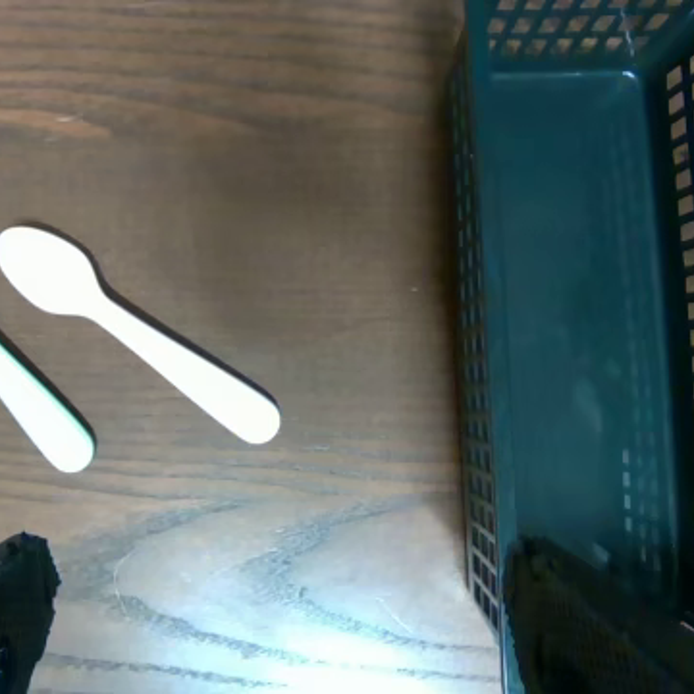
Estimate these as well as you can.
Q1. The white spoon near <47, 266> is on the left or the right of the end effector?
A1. Left

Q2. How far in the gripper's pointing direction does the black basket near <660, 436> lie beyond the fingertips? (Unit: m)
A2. 0.179 m

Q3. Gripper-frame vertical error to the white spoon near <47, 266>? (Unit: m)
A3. 0.027 m down

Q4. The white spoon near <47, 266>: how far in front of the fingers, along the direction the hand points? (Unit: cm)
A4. 22.0 cm

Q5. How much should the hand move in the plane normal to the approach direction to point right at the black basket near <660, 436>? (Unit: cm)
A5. 18.7 cm to the right, 9.7 cm down

